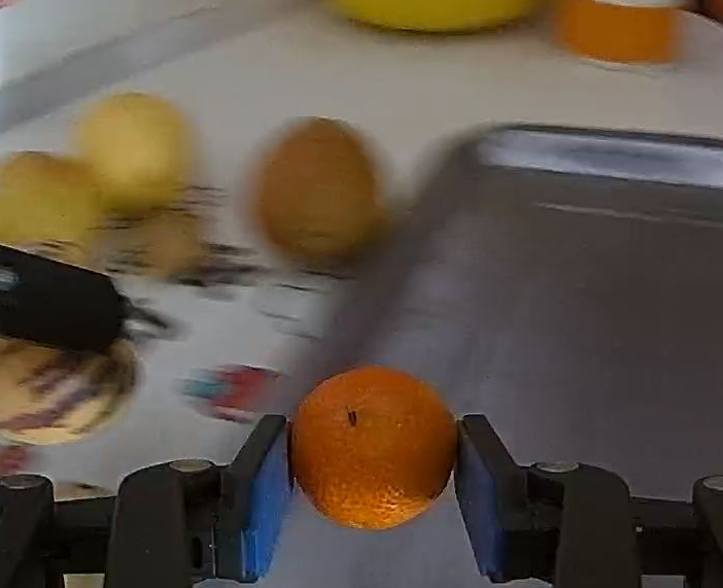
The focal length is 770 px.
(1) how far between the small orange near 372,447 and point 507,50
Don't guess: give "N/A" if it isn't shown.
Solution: 16.2 inches
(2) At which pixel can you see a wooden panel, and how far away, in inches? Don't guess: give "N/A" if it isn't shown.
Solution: N/A
